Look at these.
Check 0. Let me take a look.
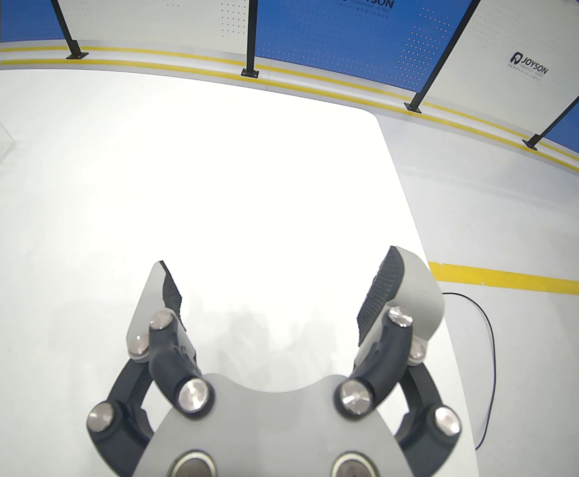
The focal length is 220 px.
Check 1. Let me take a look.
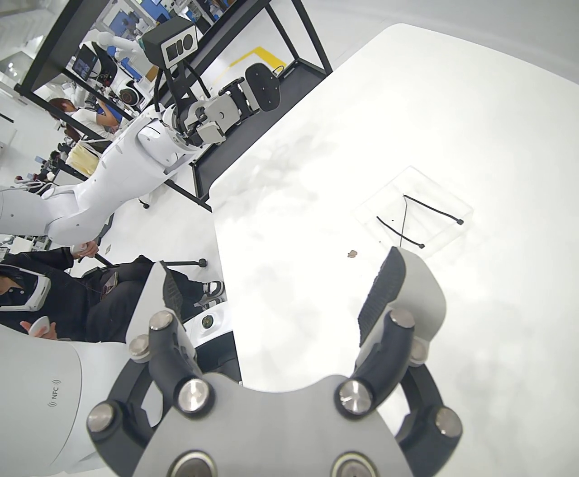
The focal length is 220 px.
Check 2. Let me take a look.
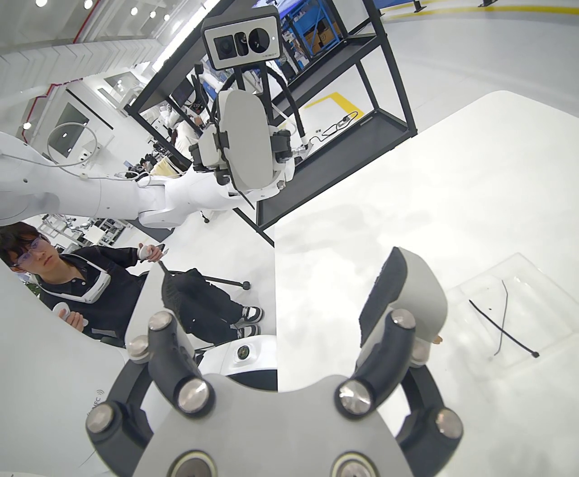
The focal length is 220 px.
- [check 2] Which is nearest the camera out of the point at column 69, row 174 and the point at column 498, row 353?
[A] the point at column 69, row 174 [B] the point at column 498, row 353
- B
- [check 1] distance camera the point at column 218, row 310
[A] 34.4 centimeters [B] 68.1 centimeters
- B
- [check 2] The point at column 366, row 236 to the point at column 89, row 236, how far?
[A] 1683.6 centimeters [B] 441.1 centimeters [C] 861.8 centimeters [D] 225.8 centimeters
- B
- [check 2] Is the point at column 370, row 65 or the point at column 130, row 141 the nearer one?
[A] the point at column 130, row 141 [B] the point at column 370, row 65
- B
